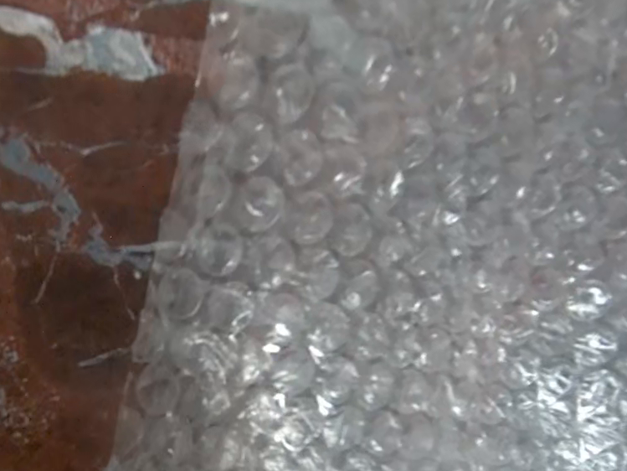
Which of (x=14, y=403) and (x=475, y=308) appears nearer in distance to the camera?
(x=14, y=403)

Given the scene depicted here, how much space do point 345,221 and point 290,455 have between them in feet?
0.164

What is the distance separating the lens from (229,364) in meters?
0.119

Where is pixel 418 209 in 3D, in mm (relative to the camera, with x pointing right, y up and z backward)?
(21, 4, -140)

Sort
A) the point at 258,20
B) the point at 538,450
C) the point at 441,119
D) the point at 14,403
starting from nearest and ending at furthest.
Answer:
the point at 14,403 → the point at 258,20 → the point at 441,119 → the point at 538,450

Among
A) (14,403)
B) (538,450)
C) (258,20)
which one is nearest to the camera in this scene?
(14,403)

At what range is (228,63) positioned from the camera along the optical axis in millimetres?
115

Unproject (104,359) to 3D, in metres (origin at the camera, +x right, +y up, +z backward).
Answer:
(-0.040, -0.022, -0.104)

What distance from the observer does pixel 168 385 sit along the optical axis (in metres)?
0.111

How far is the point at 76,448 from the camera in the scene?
0.102m

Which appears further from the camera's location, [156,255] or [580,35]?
[580,35]

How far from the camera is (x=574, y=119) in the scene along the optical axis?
0.528 feet

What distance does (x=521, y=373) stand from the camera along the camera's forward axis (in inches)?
6.29

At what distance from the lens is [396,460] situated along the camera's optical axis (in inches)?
5.66

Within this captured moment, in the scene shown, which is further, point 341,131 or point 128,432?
point 341,131

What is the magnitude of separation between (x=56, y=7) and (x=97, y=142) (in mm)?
22

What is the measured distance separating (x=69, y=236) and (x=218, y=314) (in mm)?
35

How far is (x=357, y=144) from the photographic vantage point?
0.131 meters

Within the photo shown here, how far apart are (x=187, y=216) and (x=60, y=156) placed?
1.07 inches

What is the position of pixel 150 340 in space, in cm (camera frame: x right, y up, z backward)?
(-3.2, -1.9, -10.9)

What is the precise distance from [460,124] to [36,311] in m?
0.099

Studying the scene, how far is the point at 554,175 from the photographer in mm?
160

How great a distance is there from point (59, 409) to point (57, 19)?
6.8 centimetres
